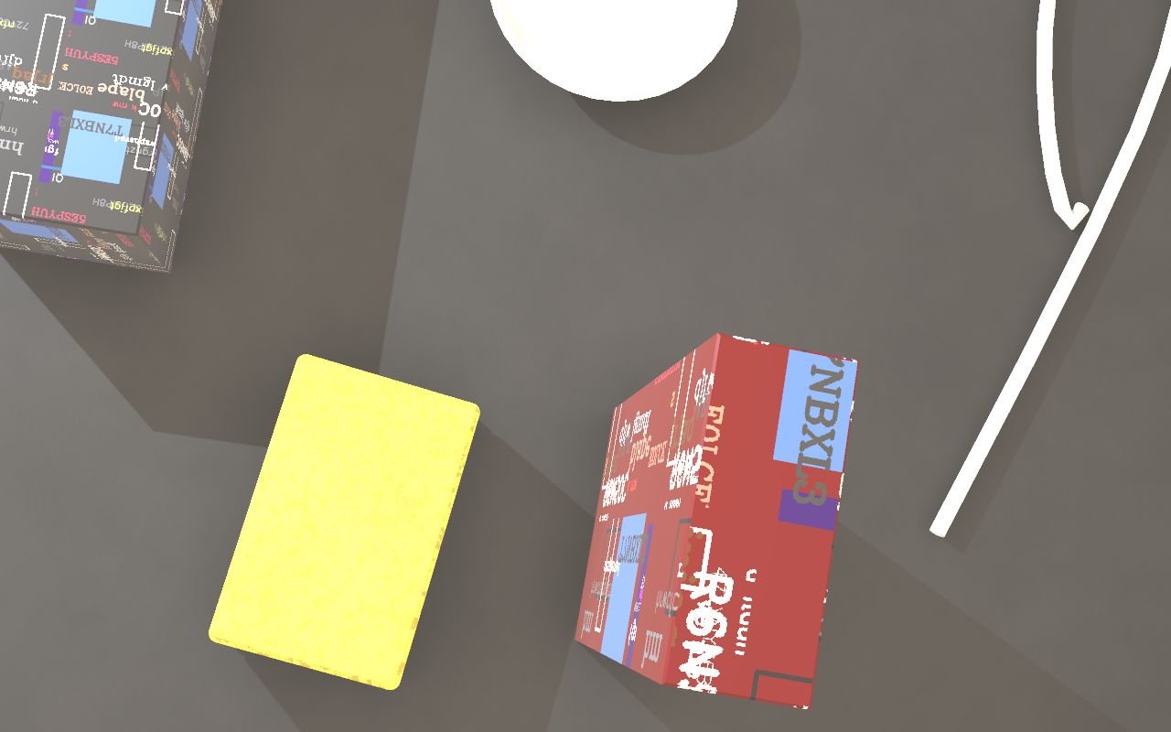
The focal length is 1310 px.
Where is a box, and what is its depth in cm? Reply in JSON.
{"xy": [722, 521], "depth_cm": 35.2}
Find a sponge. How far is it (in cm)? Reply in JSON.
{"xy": [345, 523], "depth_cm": 49.1}
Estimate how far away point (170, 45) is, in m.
0.480
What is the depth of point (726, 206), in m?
0.566
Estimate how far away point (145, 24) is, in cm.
48.0
